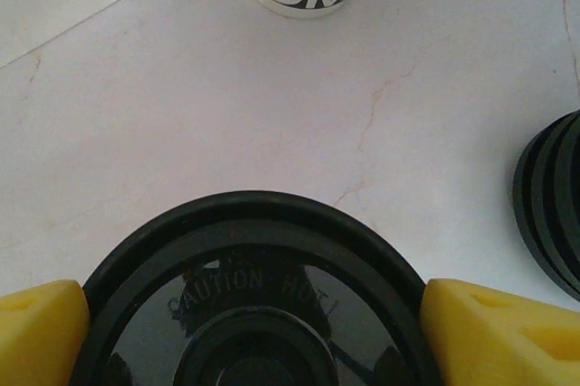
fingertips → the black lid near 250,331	0.012 m
